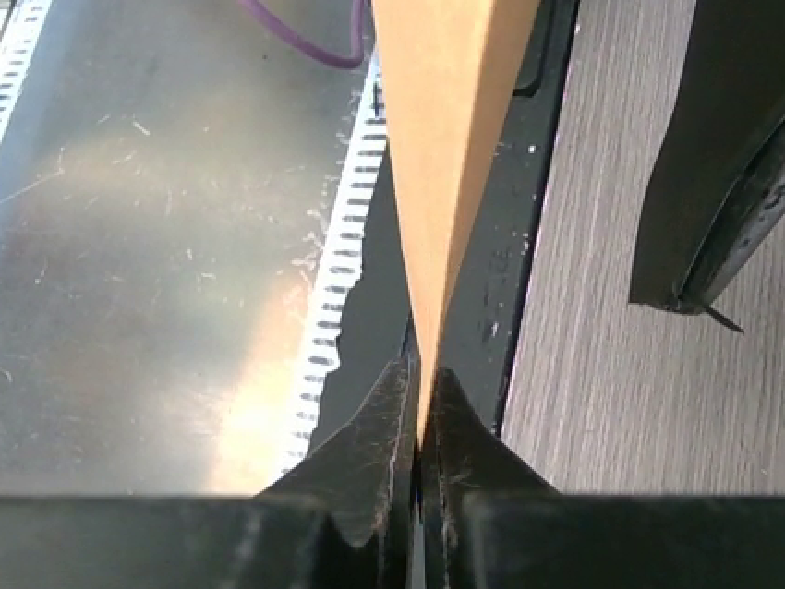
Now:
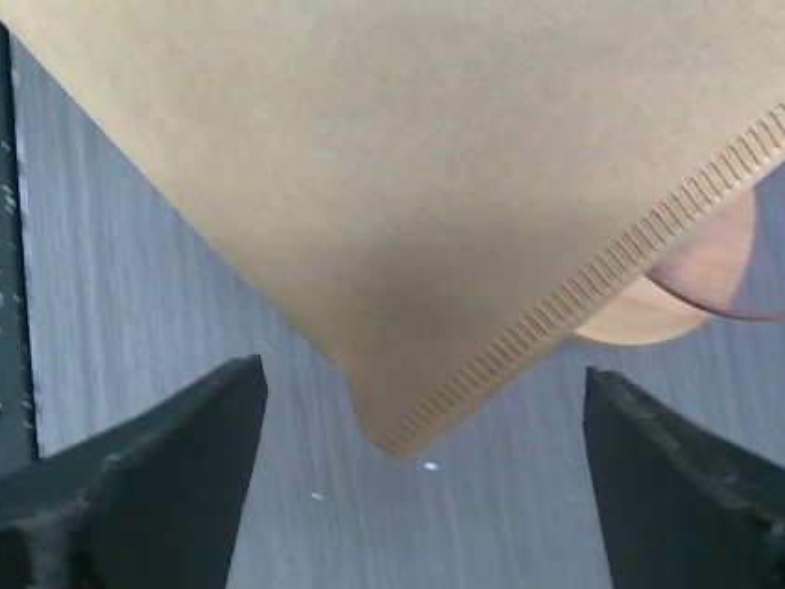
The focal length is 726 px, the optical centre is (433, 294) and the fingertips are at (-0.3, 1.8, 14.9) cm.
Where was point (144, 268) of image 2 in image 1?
[627, 331]
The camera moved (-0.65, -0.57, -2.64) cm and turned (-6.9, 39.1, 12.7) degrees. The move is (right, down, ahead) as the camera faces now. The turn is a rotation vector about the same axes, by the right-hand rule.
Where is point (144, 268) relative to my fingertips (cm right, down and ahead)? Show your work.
Same point in image 1: (627, 331)
Lens distortion: small, but the point shifts too little to triangulate reliably
Depth: about 36.7 cm
Right of the camera = (x - centre x) * depth / focal length = (144 - 433) * 36.7 / 726 = -14.6 cm
Down from the camera = (y - centre y) * depth / focal length = (268 - 294) * 36.7 / 726 = -1.3 cm
Offset = (right, down, depth) - fingertips = (-14.6, -1.3, 36.7) - (-0.3, 1.8, 14.9) = (-14.3, -3.1, 21.8) cm
If I closed now, would that point be between the fingertips? no
